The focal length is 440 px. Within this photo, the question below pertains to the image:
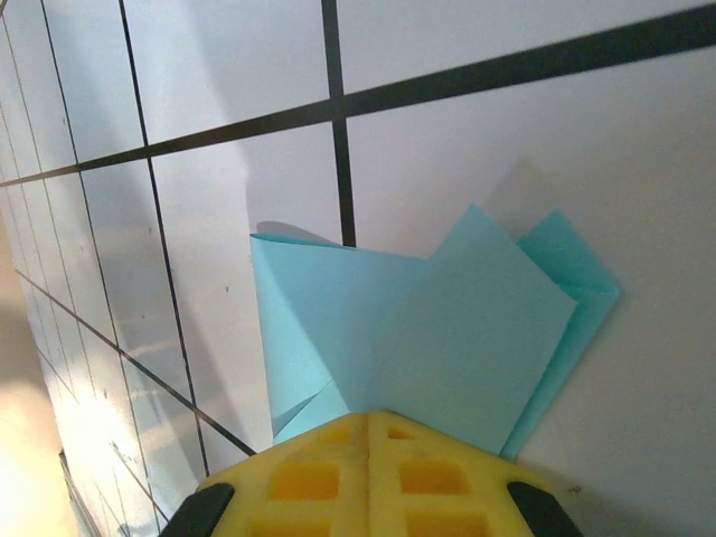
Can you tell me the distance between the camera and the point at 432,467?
0.071 metres

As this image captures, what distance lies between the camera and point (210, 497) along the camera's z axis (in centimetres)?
6.1

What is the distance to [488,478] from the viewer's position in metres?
0.064

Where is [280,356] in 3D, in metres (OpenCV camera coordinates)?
(-0.020, 0.021, 0.113)

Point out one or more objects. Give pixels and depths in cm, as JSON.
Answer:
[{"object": "folded light-blue paper", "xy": [448, 336], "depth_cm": 7.4}]

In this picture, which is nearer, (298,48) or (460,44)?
(460,44)

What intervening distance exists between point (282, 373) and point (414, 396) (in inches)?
1.74

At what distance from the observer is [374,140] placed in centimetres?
7.7

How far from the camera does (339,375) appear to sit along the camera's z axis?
9.7cm

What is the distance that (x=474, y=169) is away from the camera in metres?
0.065

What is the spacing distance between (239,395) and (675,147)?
13.0 centimetres

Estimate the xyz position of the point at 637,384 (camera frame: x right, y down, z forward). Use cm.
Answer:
(3.5, 1.4, 5.5)

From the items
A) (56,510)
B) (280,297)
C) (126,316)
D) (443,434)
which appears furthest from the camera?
(56,510)

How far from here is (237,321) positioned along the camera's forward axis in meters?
0.131

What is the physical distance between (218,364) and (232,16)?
10.3 centimetres

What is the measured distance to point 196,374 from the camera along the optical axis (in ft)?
0.545

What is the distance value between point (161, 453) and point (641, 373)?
23.6 cm

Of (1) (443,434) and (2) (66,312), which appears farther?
(2) (66,312)
